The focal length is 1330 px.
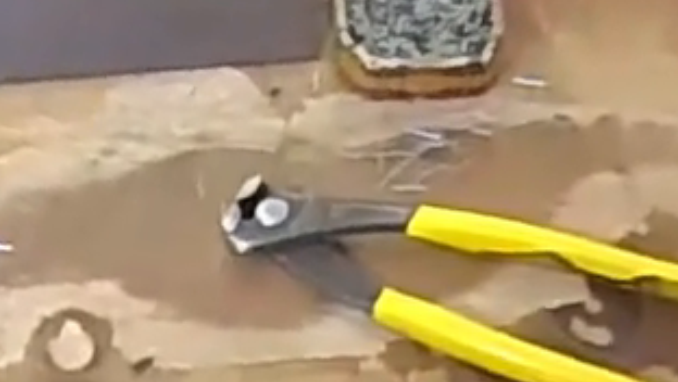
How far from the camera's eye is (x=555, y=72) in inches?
19.47

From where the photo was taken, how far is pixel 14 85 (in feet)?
1.61

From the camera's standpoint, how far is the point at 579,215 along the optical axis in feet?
1.49

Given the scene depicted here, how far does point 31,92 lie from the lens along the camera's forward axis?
1.600ft

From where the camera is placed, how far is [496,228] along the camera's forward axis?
0.44 meters

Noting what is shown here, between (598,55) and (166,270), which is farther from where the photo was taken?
(598,55)

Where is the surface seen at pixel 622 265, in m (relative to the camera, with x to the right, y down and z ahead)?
(0.091, 0.024, 0.429)

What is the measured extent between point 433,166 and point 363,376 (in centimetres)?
8.8

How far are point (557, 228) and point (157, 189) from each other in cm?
13.7

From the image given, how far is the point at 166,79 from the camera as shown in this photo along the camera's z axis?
0.49 metres

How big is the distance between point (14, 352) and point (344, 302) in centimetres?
10.6

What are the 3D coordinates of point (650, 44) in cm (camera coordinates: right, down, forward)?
(11.9, -5.6, 50.4)

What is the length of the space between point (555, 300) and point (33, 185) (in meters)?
0.18

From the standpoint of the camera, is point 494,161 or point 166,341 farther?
point 494,161

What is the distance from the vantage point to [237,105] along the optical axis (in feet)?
1.60

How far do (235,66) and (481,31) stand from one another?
9.2 cm

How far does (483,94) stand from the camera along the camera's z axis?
1.587 ft

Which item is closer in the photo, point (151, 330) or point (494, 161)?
point (151, 330)

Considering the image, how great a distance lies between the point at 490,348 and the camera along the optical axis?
1.366 ft

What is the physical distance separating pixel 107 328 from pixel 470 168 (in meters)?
0.14

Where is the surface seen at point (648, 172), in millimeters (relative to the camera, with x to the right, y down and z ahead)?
(109, -6, 467)
